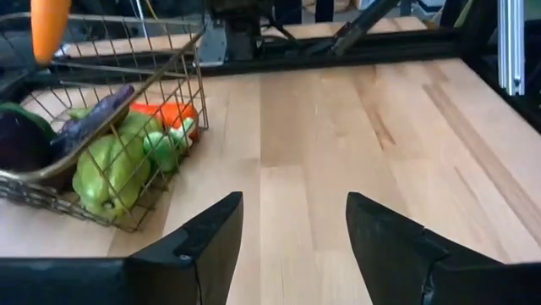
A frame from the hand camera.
What's the approach distance from the fingertips to the eggplant at 78,130 in inches? Number only.

7.0

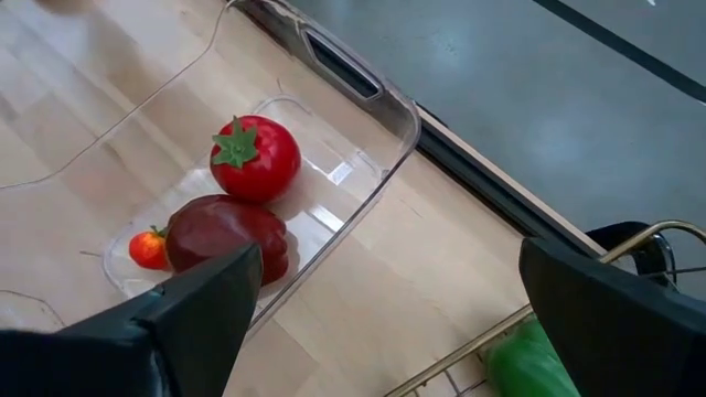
What's the approach distance from the fingertips to the red tomato-like fruit at 256,156 in inches? Number only.

6.2

